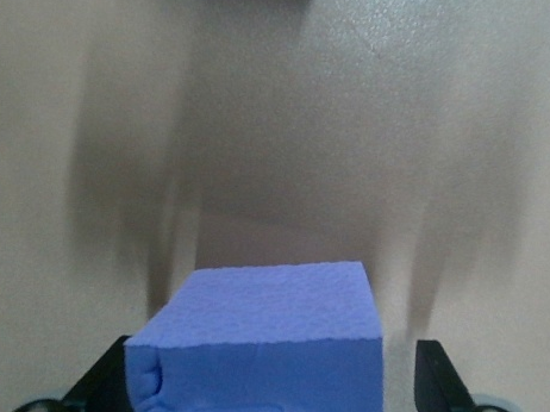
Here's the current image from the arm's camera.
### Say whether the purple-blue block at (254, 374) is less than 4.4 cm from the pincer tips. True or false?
false

